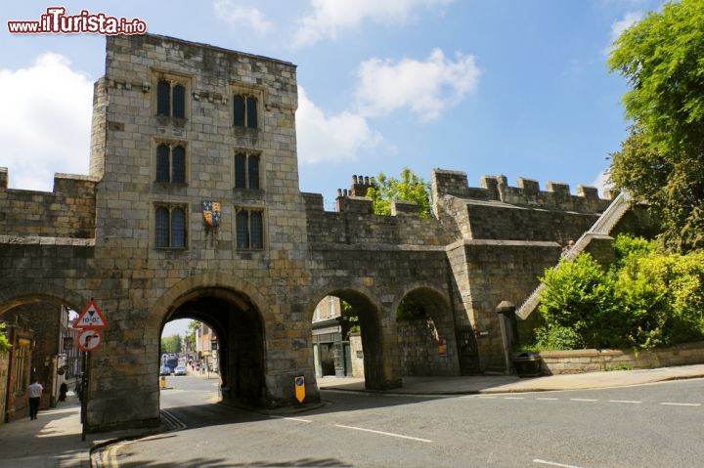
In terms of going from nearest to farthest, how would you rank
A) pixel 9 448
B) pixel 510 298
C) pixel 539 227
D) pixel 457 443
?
pixel 457 443 → pixel 9 448 → pixel 510 298 → pixel 539 227

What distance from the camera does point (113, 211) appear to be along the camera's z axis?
14344 mm

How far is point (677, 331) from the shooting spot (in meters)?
15.4

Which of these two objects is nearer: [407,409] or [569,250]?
[407,409]

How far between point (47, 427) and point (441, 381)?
14059mm

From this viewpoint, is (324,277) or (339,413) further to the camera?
(324,277)

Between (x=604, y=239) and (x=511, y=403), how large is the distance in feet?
41.9

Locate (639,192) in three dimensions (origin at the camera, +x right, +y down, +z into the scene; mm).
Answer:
(13153, -1876, 20812)

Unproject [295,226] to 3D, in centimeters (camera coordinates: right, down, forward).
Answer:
(-208, -29, 1688)

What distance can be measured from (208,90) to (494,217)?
14.3m

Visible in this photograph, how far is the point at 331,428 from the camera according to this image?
10.2 metres

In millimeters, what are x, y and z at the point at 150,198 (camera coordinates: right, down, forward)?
(-6637, -1157, 14977)

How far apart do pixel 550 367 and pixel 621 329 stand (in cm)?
270

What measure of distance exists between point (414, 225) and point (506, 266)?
178 inches

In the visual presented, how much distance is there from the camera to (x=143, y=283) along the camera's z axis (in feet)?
46.8

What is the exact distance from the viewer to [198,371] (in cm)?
7294

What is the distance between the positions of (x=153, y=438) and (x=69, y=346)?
29694 mm

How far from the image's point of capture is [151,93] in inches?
619

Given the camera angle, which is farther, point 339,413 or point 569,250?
point 569,250

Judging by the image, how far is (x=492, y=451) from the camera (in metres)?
6.65

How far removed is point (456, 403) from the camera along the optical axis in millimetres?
12250

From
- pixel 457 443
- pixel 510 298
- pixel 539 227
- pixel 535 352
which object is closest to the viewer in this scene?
pixel 457 443

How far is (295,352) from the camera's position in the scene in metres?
15.8
